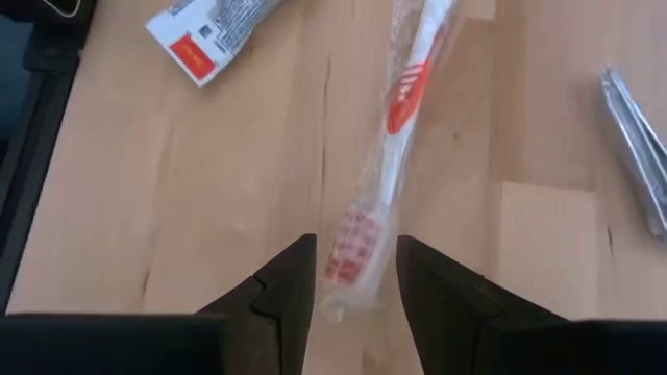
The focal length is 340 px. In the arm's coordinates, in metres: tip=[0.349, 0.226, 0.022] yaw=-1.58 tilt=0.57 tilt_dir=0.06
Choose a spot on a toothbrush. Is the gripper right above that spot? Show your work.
Toothbrush: pixel (385, 156)
Where the gripper would land: (361, 249)
Error right in the image ≈ 0.011 m
Error up in the image ≈ 0.038 m
Image right, in the arm's axes = (cos(yaw), sin(yaw)) = (cos(-1.58), sin(-1.58)) = (-0.009, -1.000)
Image up, in the arm's axes = (-sin(yaw), cos(yaw)) = (1.000, -0.009)
Move = error right * image right + error up * image up = 0.011 * (-0.009, -1.000) + 0.038 * (1.000, -0.009) = (0.038, -0.011) m
Target = tip + move = (0.349, 0.226) + (0.038, -0.011) = (0.387, 0.215) m
Distance to move = sqrt(0.038^2 + (-0.011)^2) = 0.040 m
Lined up (within 0.02 m)? 0.040 >= 0.02, so no
